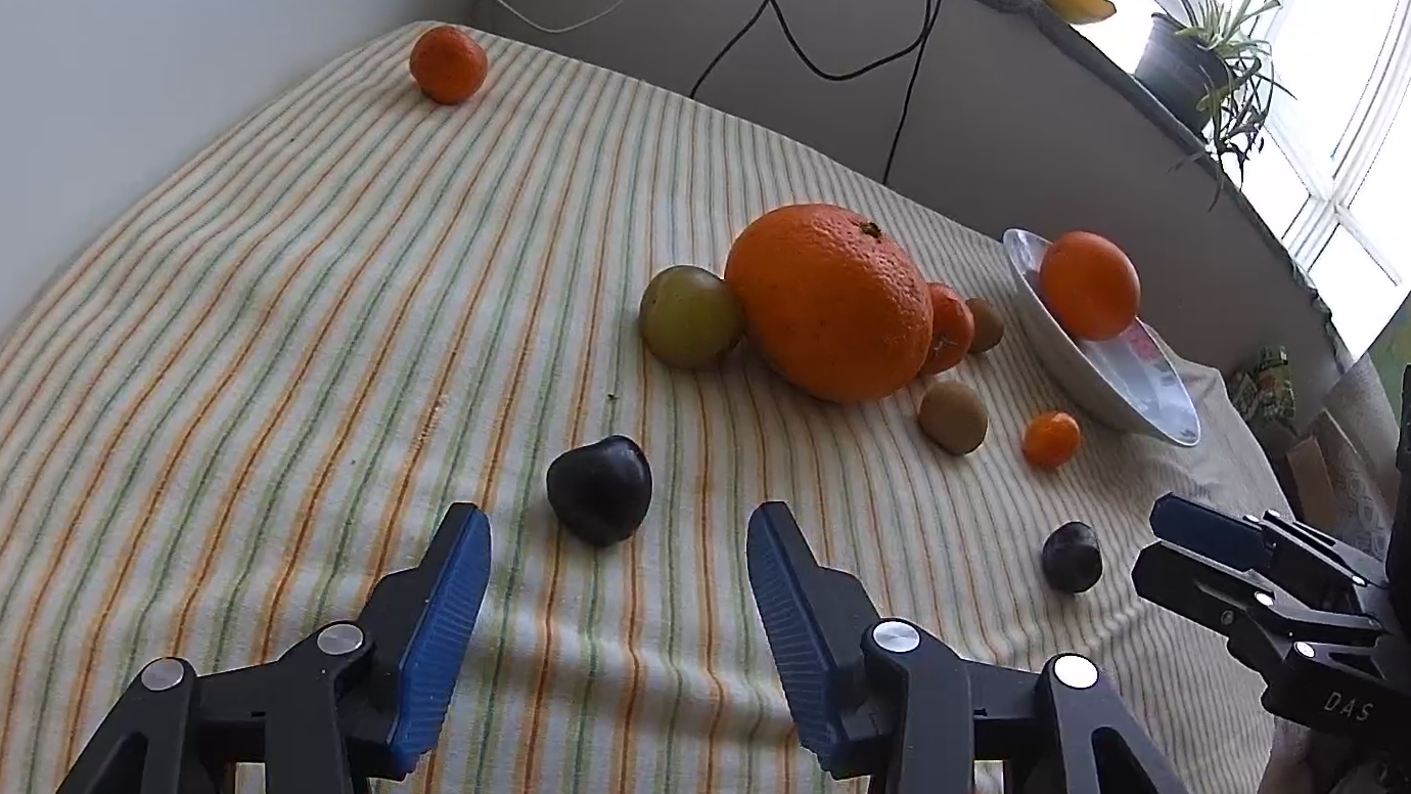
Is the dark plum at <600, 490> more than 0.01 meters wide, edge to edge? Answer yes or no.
Yes
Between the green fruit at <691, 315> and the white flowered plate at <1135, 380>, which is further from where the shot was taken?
white flowered plate
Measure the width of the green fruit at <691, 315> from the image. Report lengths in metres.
0.031
